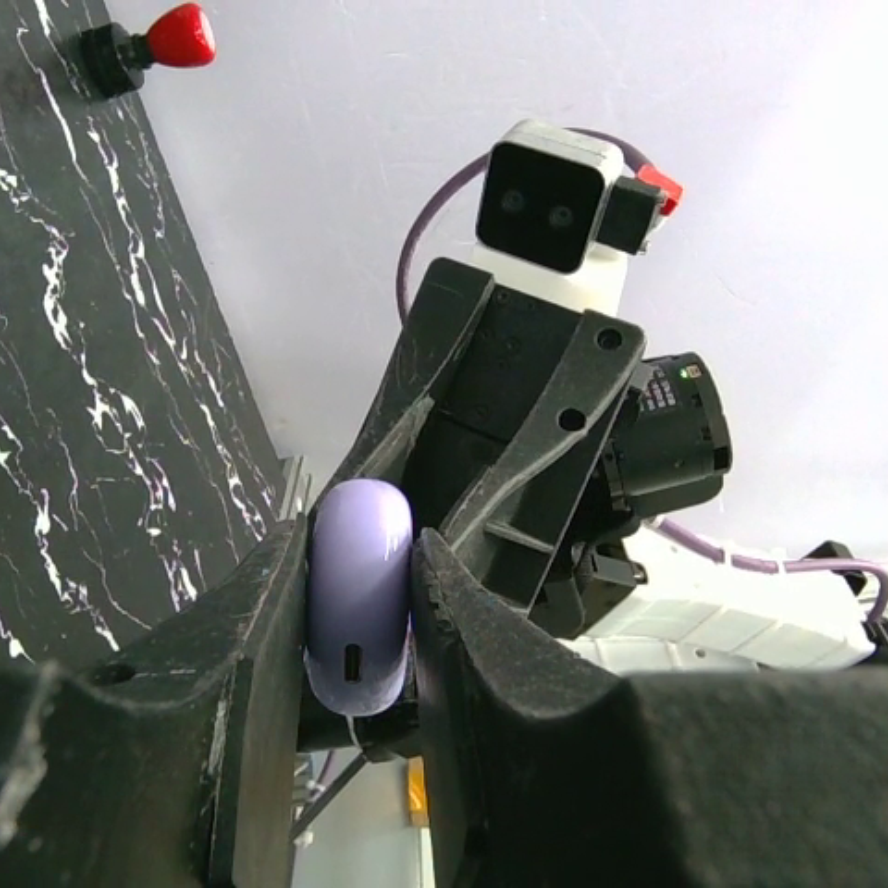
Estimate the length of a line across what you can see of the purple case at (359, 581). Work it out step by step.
True span ≈ 4.7 cm
Endpoints: (356, 717), (362, 478)
Span in the image = sqrt((362 - 356)^2 + (717 - 478)^2) = 239 px
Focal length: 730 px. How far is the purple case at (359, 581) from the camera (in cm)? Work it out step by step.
Depth = focal length * true span / span in the image = 730 * 4.7 / 239 = 14.4 cm
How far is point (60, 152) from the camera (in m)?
0.396
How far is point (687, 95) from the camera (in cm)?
54.9
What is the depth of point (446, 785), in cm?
7.8
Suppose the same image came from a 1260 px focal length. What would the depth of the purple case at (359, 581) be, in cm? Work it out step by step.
Depth = focal length * true span / span in the image = 1260 * 4.7 / 239 = 24.8 cm
